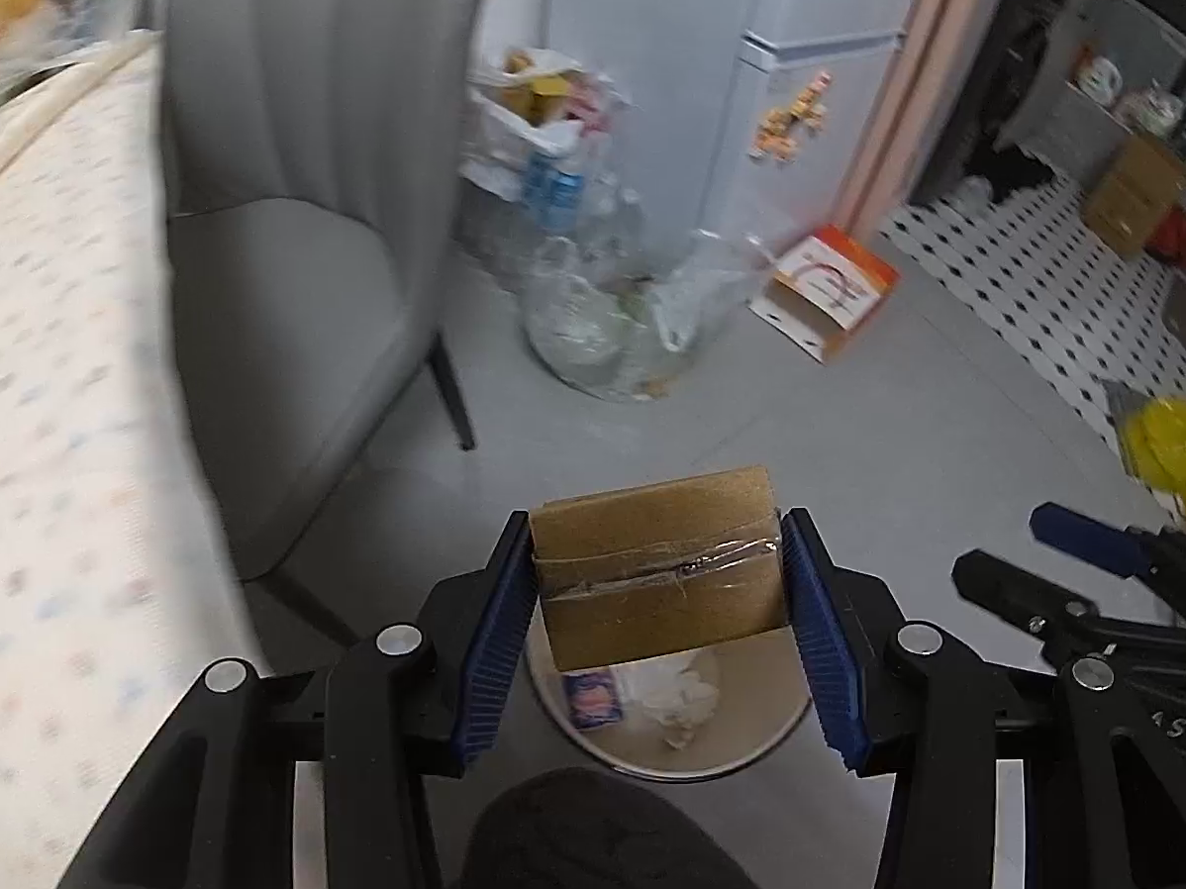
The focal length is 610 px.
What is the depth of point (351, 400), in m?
0.491
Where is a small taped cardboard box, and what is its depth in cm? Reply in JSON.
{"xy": [669, 566], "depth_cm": 10.6}
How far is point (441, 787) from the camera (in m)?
0.643
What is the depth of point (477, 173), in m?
0.991
